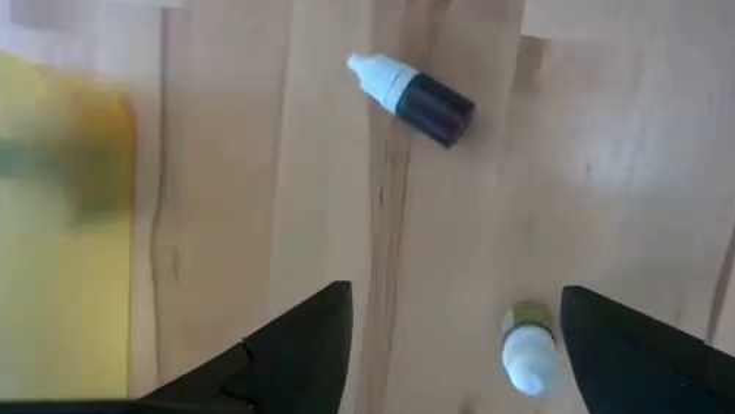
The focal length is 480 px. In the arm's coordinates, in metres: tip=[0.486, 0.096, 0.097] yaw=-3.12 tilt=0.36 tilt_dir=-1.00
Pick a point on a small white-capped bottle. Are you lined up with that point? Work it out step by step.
Small white-capped bottle: at (524, 351)
Where the gripper would land: (480, 261)
Error right in the picture ≈ 0.016 m
Error up in the picture ≈ -0.025 m
Picture right, in the arm's axes = (cos(yaw), sin(yaw)) = (cos(-3.12), sin(-3.12)) = (-1.000, -0.022)
Picture up, in the arm's axes = (-sin(yaw), cos(yaw)) = (0.022, -1.000)
Move = error right × picture right + error up × picture up = 0.016 × (-1.000, -0.022) + (-0.025) × (0.022, -1.000) = (-0.017, 0.025) m
Target = tip + move = (0.486, 0.096) + (-0.017, 0.025) = (0.469, 0.121) m
Length of the move = √((-0.017)² + 0.025²) = 0.030 m
Lined up (within 0.02 m)? 0.030 ≥ 0.02, so no
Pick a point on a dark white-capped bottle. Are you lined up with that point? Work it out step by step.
Dark white-capped bottle: at (414, 96)
Where the gripper would land: (480, 261)
Error right in the picture ≈ -0.021 m
Error up in the picture ≈ 0.059 m
Picture right, in the arm's axes = (cos(yaw), sin(yaw)) = (cos(-3.12), sin(-3.12)) = (-1.000, -0.022)
Picture up, in the arm's axes = (-sin(yaw), cos(yaw)) = (0.022, -1.000)
Move = error right × picture right + error up × picture up = -0.021 × (-1.000, -0.022) + 0.059 × (0.022, -1.000) = (0.022, -0.059) m
Target = tip + move = (0.486, 0.096) + (0.022, -0.059) = (0.508, 0.037) m
Length of the move = √(0.022² + (-0.059)²) = 0.063 m
Lined up (within 0.02 m)? 0.063 ≥ 0.02, so no
